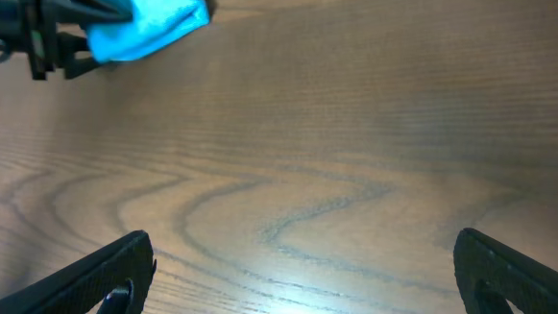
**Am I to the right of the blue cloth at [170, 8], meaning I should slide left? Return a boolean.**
True

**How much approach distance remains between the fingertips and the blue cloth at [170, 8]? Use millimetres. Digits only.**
304

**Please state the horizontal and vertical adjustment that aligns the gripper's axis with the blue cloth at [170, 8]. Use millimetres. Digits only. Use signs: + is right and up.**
-146, 61

